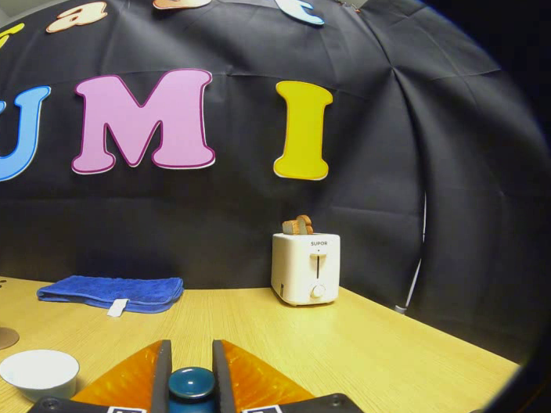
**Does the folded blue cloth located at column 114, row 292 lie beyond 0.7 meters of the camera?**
no

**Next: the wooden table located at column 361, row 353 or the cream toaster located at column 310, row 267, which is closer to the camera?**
the wooden table

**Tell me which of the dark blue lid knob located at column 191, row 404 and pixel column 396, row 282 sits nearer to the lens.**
the dark blue lid knob located at column 191, row 404

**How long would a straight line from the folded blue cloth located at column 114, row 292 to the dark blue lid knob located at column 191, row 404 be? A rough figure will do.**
approx. 0.54 meters

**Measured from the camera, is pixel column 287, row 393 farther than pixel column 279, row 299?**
no

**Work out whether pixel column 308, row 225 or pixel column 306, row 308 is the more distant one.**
pixel column 308, row 225

